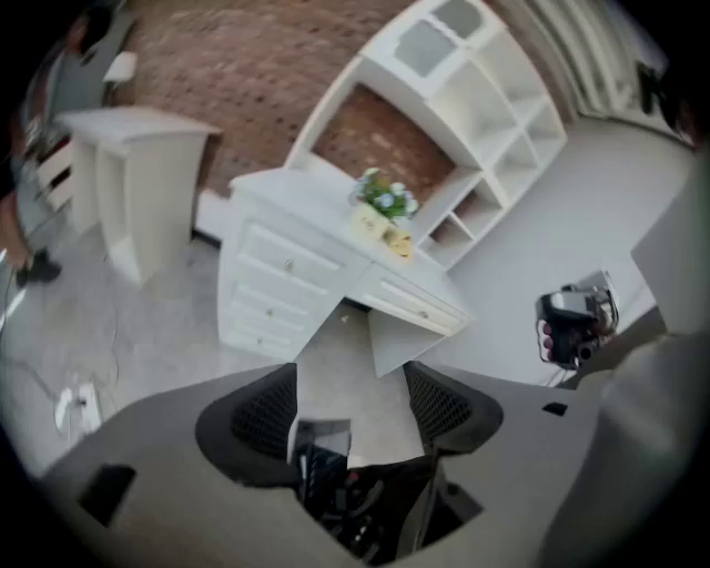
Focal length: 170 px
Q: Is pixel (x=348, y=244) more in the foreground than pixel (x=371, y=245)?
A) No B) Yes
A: B
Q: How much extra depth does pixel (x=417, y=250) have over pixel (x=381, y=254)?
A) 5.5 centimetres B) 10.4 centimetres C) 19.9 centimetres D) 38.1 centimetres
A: D
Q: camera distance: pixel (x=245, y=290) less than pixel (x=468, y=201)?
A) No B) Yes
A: B
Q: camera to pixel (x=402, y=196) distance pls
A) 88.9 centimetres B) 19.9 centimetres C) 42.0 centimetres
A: C
